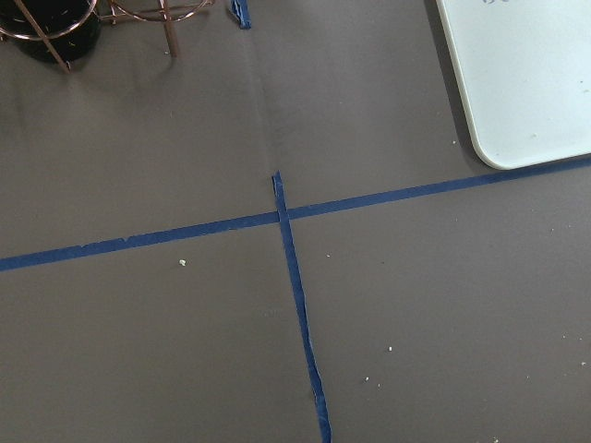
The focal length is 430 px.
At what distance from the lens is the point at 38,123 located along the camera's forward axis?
13.71 inches

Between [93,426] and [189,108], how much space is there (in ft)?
0.89

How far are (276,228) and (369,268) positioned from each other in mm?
95

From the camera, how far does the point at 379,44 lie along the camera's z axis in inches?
16.71

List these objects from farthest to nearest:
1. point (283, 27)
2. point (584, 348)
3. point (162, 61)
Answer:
1. point (584, 348)
2. point (283, 27)
3. point (162, 61)

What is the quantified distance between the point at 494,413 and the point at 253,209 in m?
0.30

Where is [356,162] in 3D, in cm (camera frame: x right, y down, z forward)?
(5.8, -5.8, 40.6)

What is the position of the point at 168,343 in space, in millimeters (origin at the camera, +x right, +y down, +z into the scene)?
(-105, 98, 352)

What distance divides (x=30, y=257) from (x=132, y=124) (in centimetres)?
13.5

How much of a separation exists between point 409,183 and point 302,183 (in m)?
0.11

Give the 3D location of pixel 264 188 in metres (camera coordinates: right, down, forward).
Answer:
(-0.028, -0.032, 0.384)

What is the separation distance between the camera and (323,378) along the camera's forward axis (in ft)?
1.24

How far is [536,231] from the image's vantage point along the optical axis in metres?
0.44

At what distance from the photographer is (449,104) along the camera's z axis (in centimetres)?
43.5

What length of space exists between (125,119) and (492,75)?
36.6cm

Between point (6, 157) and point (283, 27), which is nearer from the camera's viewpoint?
point (6, 157)

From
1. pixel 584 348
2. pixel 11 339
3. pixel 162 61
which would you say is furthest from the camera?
pixel 584 348

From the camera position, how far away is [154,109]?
37.0 centimetres

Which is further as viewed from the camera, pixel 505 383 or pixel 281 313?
pixel 505 383

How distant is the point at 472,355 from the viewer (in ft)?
1.35

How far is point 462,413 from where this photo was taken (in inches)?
15.87

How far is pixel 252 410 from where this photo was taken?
36.2 centimetres
